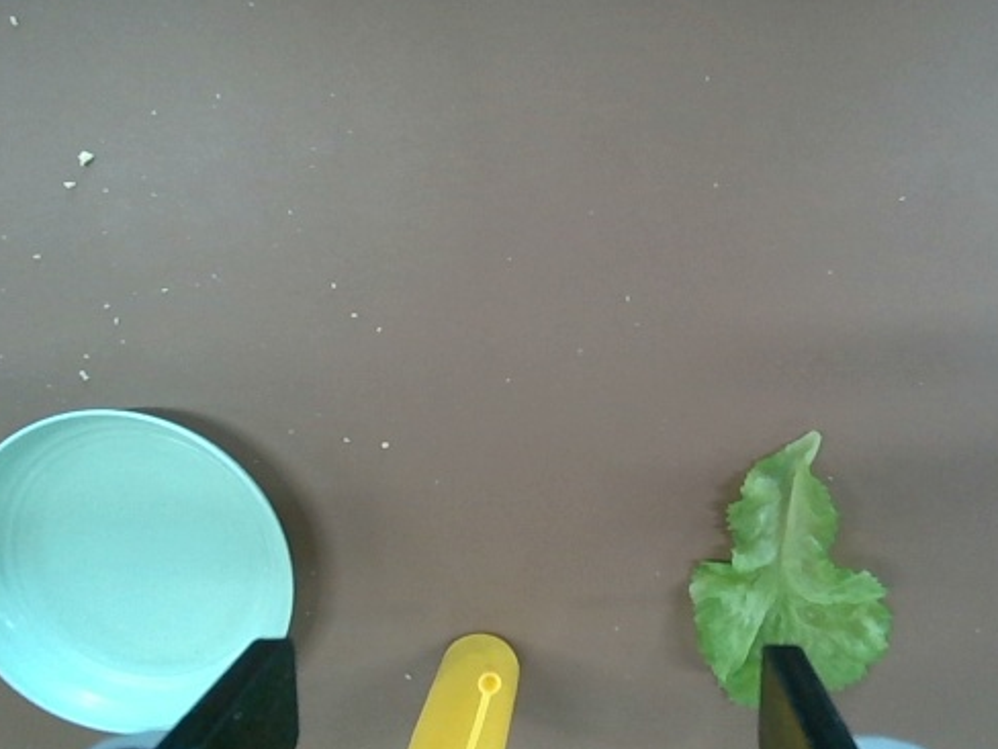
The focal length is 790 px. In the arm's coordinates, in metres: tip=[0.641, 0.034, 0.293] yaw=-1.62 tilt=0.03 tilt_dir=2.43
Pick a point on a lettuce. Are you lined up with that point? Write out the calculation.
Lettuce: pixel (792, 586)
Spot straight below the gripper: (575, 405)
Error right in the image ≈ 0.124 m
Error up in the image ≈ -0.107 m
Image right, in the arm's axes = (cos(yaw), sin(yaw)) = (cos(-1.62), sin(-1.62)) = (-0.049, -0.999)
Image up, in the arm's axes = (-sin(yaw), cos(yaw)) = (0.999, -0.049)
Move = error right × image right + error up × image up = 0.124 × (-0.049, -0.999) + (-0.107) × (0.999, -0.049) = (-0.113, -0.119) m
New position = tip + move = (0.641, 0.034) + (-0.113, -0.119) = (0.528, -0.085) m
Distance to move = √((-0.113)² + (-0.119)²) = 0.164 m
Lined up (within 0.02 m)? 0.164 ≥ 0.02, so no
